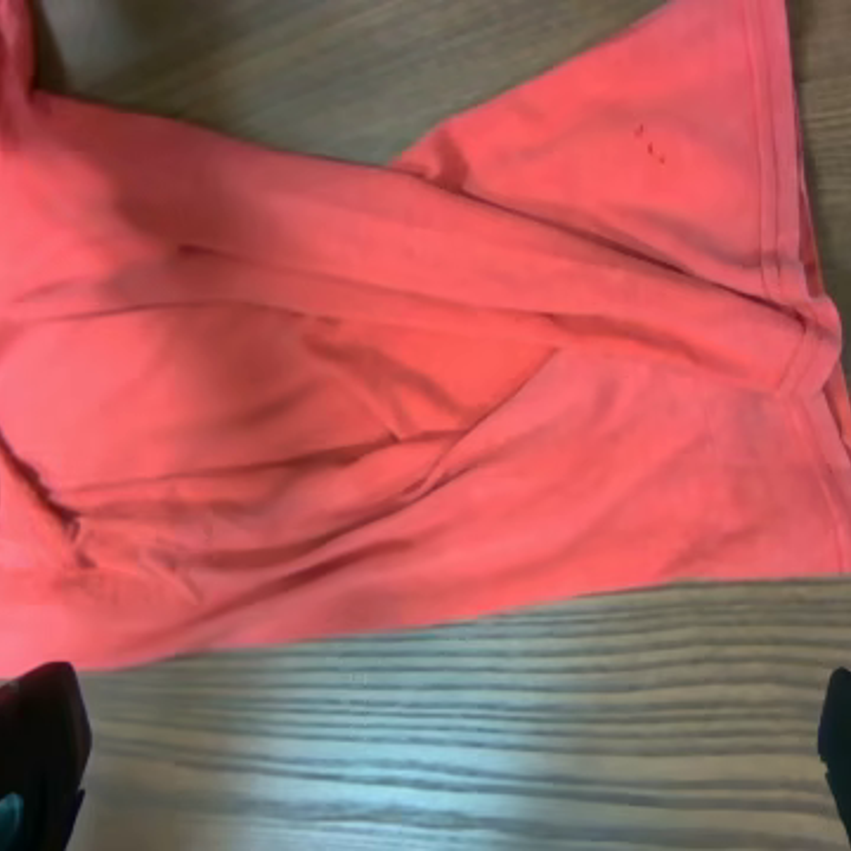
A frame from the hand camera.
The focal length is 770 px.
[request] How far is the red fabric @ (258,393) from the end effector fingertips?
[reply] I'd put it at 338 mm.
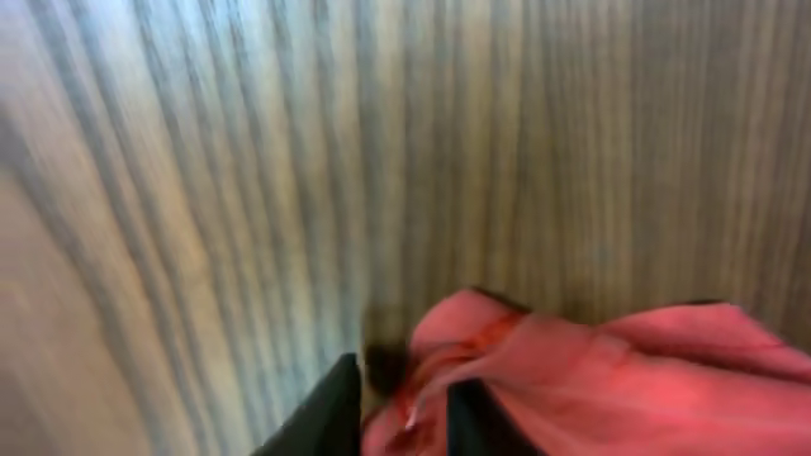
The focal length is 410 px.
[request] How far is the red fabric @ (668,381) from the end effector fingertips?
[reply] I'd put it at 56 mm.
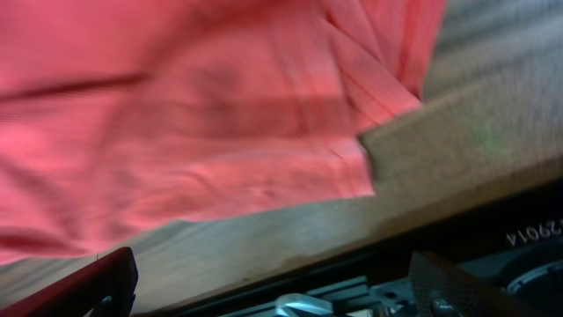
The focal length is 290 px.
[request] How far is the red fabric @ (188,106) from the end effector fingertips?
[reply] I'd put it at 67 mm.
